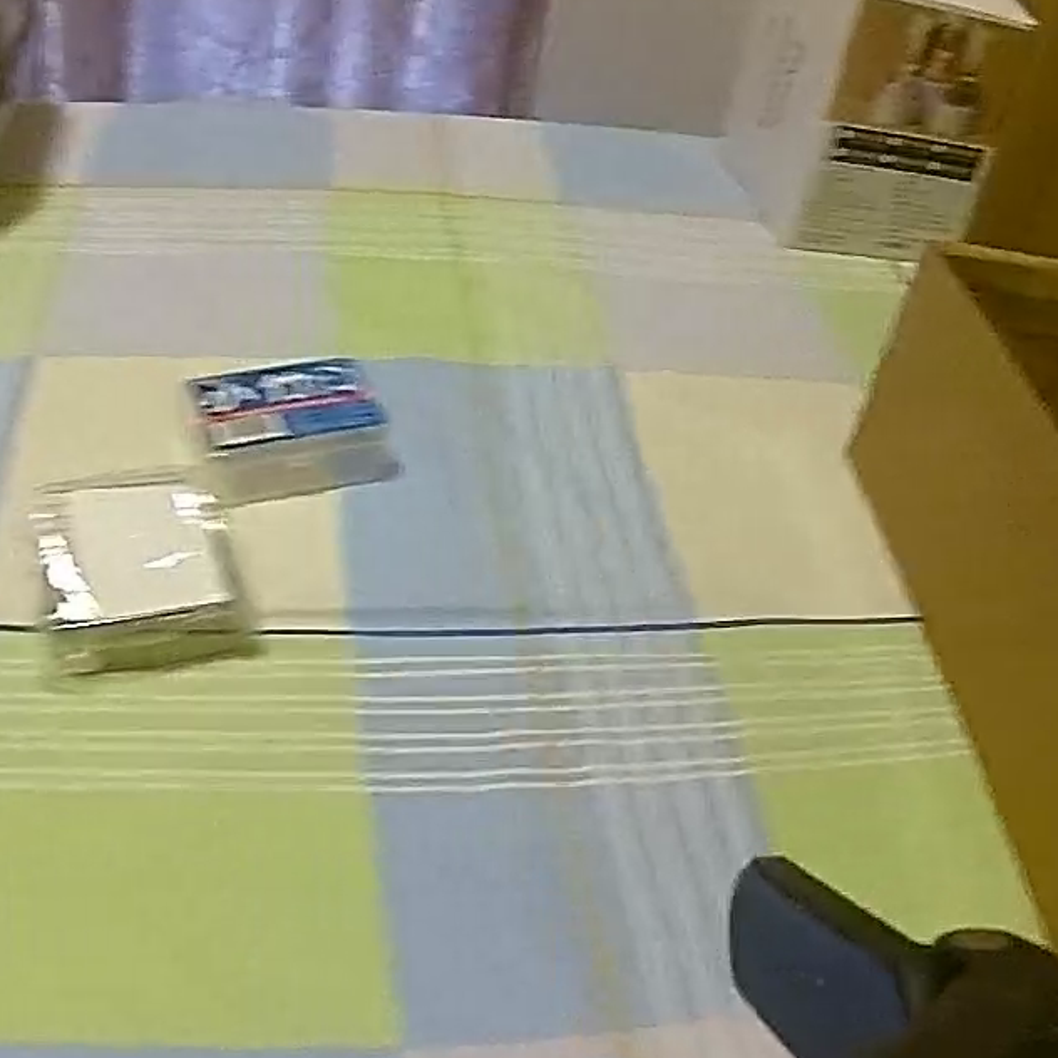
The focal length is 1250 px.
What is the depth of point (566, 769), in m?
0.446
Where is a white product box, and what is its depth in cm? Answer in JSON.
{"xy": [878, 91], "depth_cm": 65.4}
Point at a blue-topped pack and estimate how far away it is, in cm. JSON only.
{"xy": [292, 434], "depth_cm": 51.5}
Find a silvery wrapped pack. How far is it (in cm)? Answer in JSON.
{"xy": [141, 580], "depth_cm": 44.9}
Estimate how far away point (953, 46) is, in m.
0.632
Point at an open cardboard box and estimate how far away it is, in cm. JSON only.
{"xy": [970, 576], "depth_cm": 47.3}
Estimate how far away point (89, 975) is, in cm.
36.8
